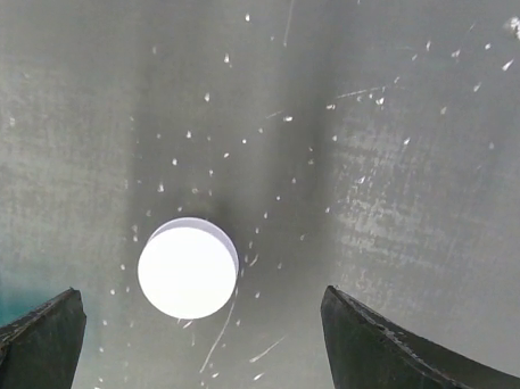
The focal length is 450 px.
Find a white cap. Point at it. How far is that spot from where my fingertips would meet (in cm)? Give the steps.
Where the fingertips would meet: pixel (203, 298), depth: about 14.9 cm
White cap: pixel (188, 262), depth: about 17.5 cm
Ahead = object depth - fingertip depth = 17.5 - 14.9 = 2.6 cm
Right of the fingertips: about -0.7 cm
Down from the fingertips: about -1.1 cm
Total distance = sqrt(ahead^2 + right^2 + down^2) = sqrt(2.6^2 + (-0.7)^2 + (-1.1)^2) = 2.9 cm
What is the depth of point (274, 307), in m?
0.19
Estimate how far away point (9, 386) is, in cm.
9.1
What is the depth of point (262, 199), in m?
0.17
